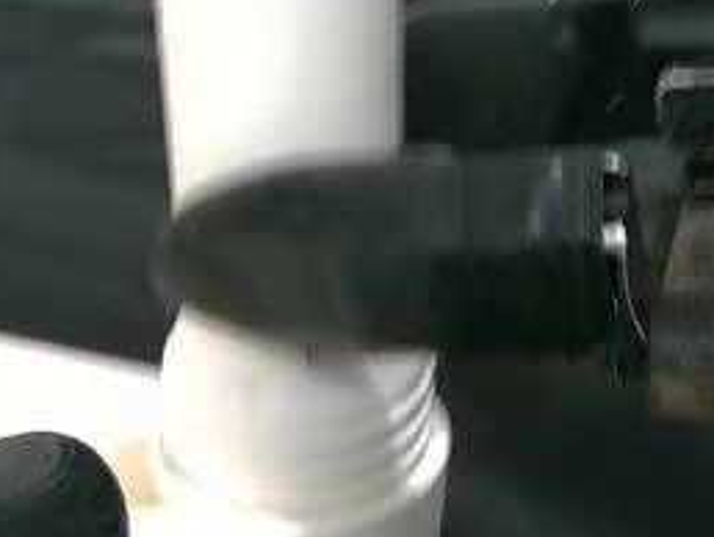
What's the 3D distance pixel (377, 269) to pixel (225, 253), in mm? Roughly 27mm in a straight line.
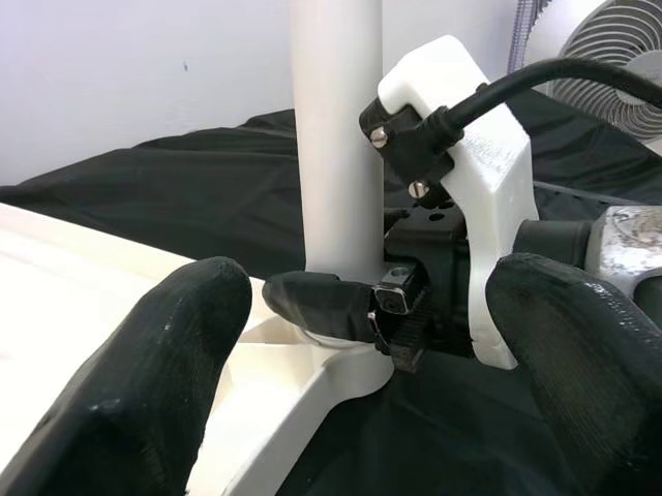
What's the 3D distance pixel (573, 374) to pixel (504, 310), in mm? Roughly 25mm in a straight line.
